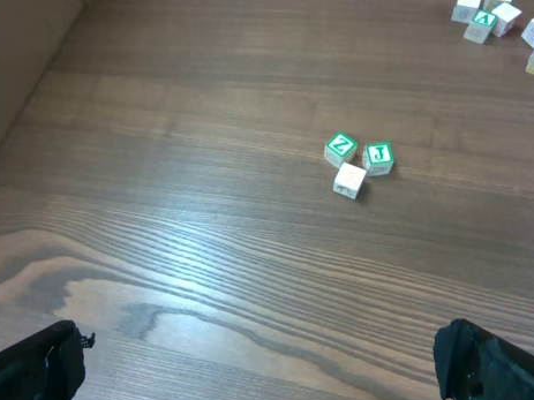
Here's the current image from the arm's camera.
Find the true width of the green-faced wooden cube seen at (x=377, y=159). around 4cm
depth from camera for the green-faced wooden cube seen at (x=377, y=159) around 46cm
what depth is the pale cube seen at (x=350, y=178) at around 45cm
